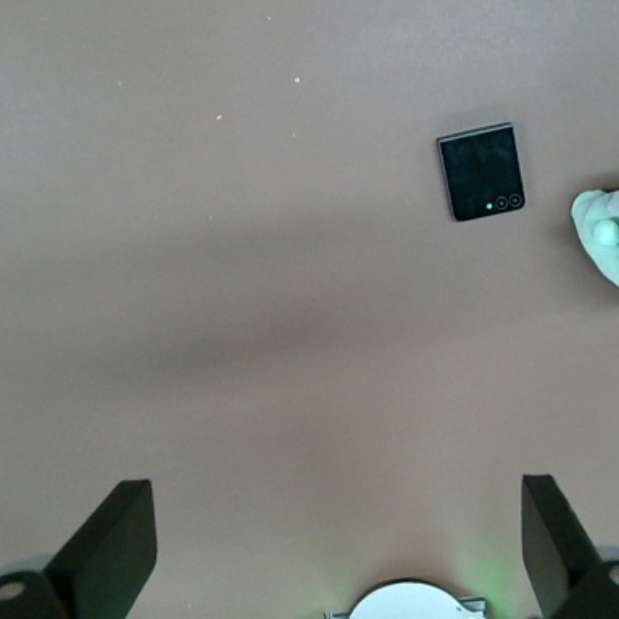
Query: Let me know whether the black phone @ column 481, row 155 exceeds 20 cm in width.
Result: No
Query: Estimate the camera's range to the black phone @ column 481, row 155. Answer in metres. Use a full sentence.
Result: Measured from the camera, the black phone @ column 481, row 155 is 0.592 m away.
